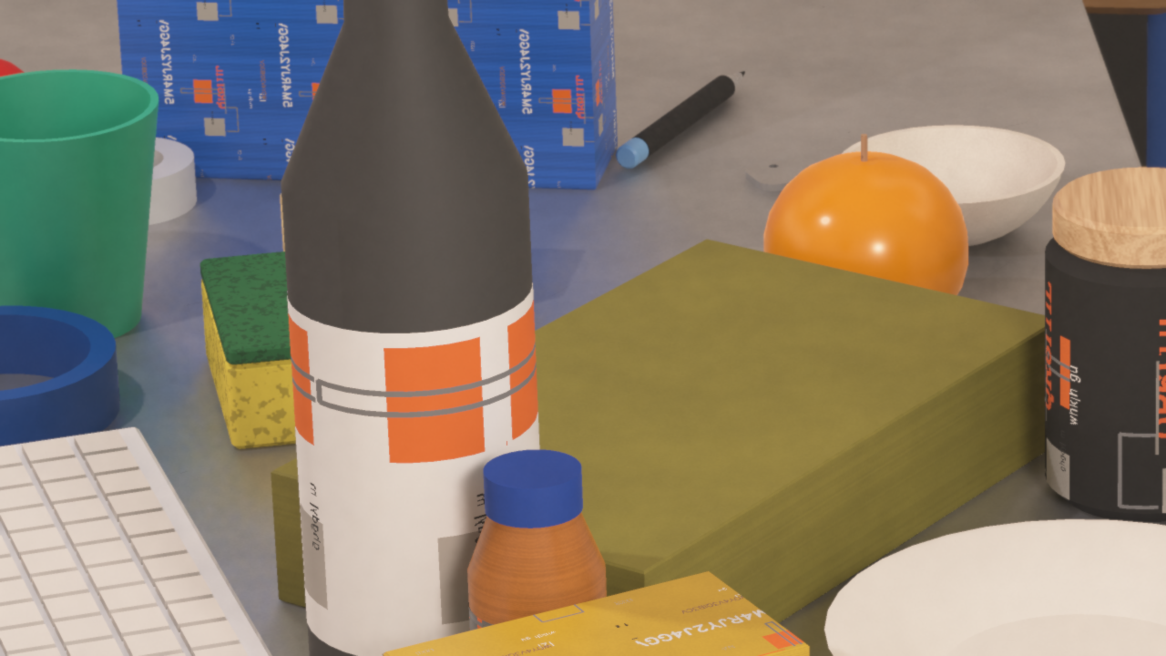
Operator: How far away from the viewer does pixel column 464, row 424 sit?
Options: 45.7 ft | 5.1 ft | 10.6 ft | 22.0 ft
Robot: 5.1 ft
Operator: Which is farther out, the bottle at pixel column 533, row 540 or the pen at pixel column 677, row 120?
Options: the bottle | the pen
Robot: the pen
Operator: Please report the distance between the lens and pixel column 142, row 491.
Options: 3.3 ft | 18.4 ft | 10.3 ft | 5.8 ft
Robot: 5.8 ft
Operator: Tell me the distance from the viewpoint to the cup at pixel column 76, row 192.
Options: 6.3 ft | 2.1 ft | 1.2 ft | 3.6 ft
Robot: 6.3 ft
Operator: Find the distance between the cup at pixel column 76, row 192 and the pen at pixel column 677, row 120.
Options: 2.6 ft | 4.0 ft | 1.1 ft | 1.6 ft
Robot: 1.1 ft
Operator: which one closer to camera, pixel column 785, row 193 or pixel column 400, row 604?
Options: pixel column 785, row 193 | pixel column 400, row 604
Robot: pixel column 400, row 604
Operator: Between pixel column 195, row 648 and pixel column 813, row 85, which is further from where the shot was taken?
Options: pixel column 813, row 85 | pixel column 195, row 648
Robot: pixel column 813, row 85
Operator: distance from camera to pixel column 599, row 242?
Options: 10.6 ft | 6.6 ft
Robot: 6.6 ft
